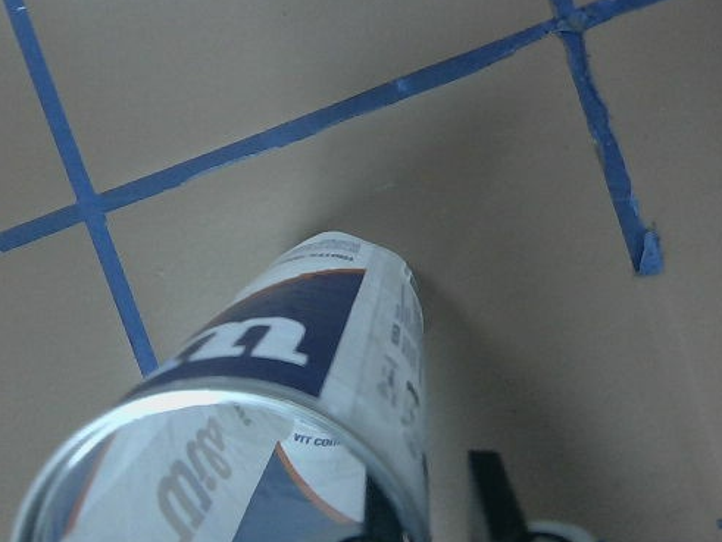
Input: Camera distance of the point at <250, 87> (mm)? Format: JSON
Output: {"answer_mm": 323}
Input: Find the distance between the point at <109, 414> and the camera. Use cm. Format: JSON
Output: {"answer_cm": 14.3}
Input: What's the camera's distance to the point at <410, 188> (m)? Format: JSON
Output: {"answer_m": 0.318}
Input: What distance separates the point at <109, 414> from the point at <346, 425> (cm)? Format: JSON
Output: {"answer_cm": 4.9}
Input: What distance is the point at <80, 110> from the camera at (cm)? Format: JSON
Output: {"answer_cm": 33.8}
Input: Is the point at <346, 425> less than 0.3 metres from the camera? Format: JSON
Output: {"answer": true}
